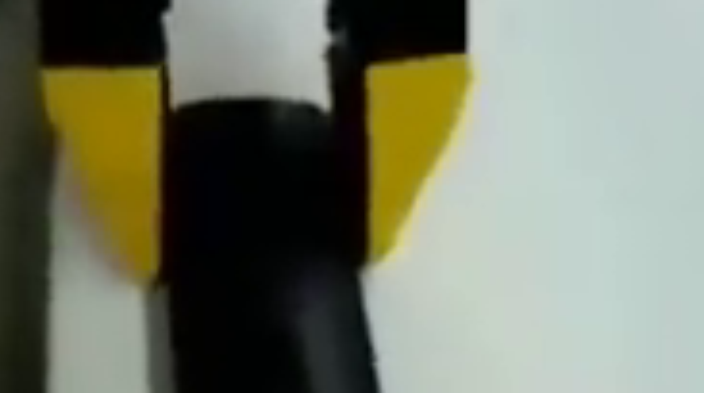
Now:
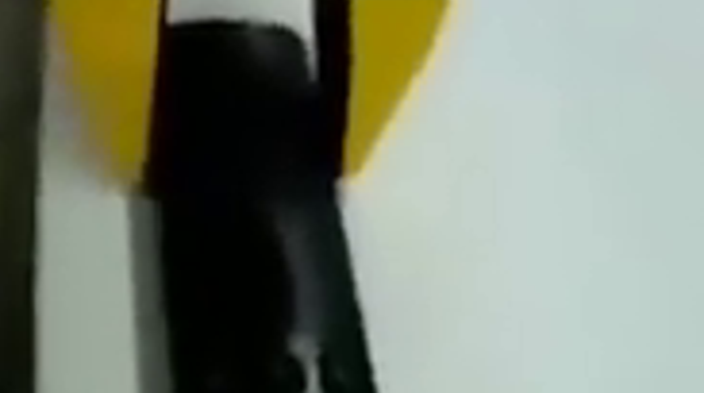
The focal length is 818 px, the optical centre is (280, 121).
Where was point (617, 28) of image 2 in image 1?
[642, 70]
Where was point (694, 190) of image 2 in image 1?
out of view
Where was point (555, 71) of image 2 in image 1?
[580, 116]
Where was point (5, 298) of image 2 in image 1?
[23, 351]
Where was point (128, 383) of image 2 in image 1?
out of view
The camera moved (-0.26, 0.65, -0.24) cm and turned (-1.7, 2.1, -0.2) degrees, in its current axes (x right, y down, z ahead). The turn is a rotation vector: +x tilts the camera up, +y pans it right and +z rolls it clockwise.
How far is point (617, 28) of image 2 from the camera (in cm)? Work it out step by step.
Match in image 1: (642, 70)
Lens distortion: too large to triangulate
Depth by eye ≈ 23.2 cm
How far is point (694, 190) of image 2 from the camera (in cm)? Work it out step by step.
Match in image 1: out of view, so can't triangulate
Depth by eye ≈ 20.1 cm
